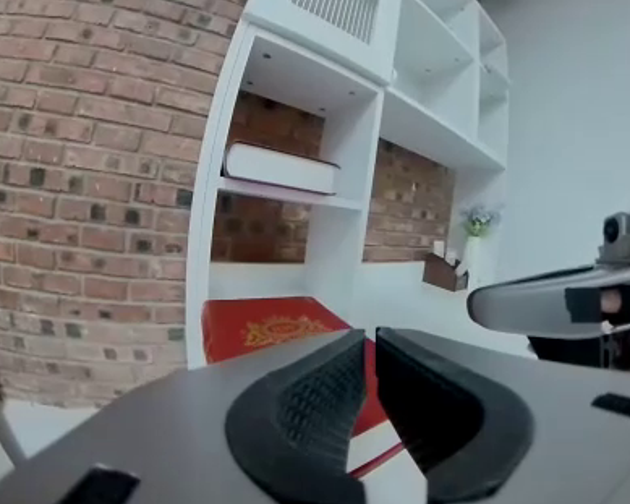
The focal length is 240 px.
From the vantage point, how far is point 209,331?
0.275 m

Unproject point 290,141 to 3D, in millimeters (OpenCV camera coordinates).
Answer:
(-77, -307, 655)

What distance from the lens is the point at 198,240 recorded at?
0.336 m

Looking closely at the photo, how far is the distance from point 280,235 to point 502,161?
867 mm

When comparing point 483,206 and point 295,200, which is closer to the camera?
point 295,200

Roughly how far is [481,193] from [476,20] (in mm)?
703

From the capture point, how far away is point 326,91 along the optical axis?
45.0 centimetres

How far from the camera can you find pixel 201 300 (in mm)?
351

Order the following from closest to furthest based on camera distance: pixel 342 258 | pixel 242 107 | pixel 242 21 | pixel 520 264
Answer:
pixel 242 21 < pixel 342 258 < pixel 242 107 < pixel 520 264

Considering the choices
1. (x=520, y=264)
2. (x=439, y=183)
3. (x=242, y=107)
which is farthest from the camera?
(x=439, y=183)

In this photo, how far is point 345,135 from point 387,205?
42.0cm

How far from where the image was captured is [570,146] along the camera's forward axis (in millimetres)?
545

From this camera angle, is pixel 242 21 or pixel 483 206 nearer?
pixel 242 21

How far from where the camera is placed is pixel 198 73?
51.1cm

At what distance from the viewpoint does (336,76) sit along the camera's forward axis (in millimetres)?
382

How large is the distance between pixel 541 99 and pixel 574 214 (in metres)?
0.534

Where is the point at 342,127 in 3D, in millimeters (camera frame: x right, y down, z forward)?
(56, -290, 520)

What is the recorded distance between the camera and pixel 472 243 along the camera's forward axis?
823mm

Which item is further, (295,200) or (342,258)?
(342,258)

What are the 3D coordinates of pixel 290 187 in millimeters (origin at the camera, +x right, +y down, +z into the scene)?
(-38, -95, 356)

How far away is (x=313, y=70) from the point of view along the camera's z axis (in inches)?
14.79

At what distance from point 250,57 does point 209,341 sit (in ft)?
1.448

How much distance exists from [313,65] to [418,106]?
0.265 metres
